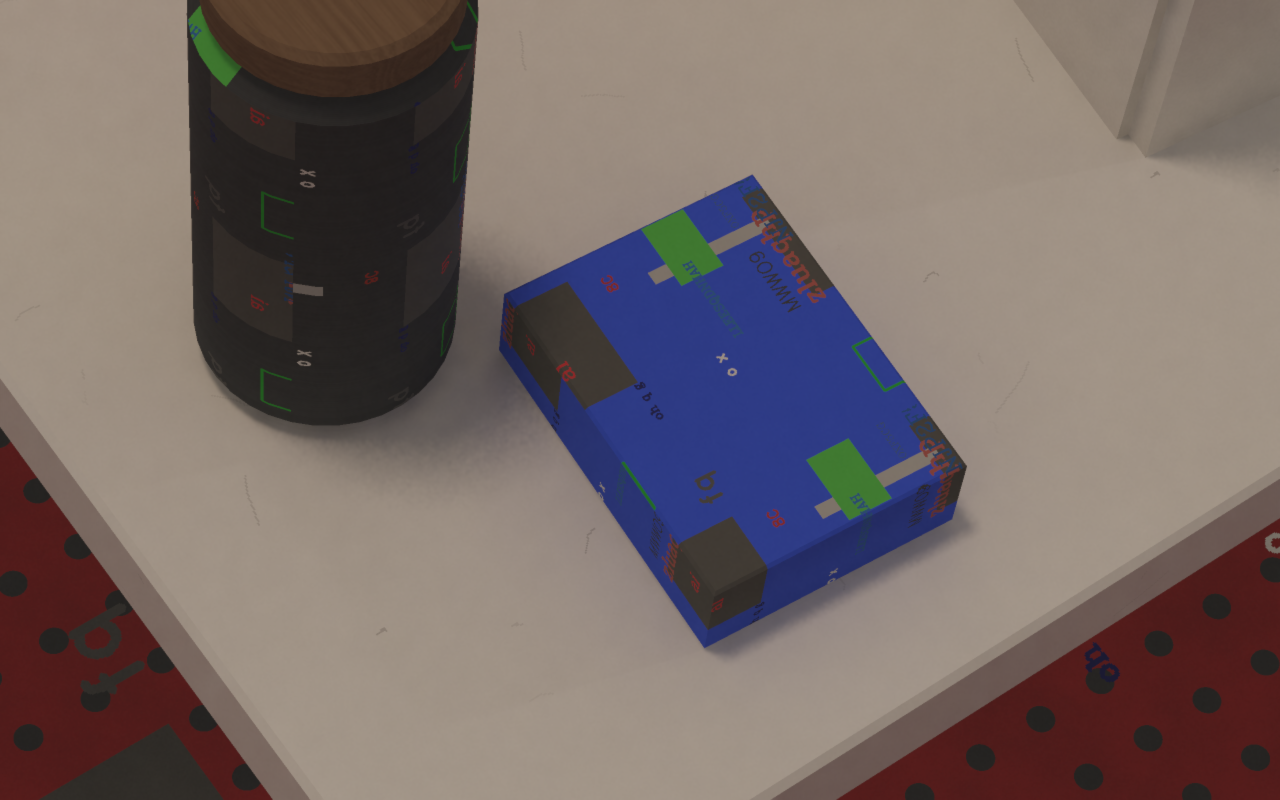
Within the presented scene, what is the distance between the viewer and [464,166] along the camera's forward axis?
96.9cm

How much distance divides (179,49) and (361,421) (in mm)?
118

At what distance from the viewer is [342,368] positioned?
99.8cm

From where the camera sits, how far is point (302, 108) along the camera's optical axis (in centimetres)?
91.3

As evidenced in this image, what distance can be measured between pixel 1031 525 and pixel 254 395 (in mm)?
184

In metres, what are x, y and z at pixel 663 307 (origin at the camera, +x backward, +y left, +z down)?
(-1.019, -0.005, -0.022)

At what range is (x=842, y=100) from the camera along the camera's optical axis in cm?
108.5

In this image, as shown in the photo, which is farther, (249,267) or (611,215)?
(611,215)

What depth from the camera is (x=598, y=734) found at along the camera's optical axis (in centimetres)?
99.1

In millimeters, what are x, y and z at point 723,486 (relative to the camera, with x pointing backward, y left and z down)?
(-995, -19, 20)

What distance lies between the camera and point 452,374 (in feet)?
3.399

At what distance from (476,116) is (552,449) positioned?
0.096 metres

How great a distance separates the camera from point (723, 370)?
3.317ft

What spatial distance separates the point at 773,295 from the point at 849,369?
26 millimetres

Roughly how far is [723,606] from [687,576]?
0.011m

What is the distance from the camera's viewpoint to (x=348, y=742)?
985mm

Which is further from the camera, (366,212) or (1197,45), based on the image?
(1197,45)

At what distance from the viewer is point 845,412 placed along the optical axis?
1008 mm

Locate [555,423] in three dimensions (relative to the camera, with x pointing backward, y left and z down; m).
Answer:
(-1.026, 0.020, 0.006)
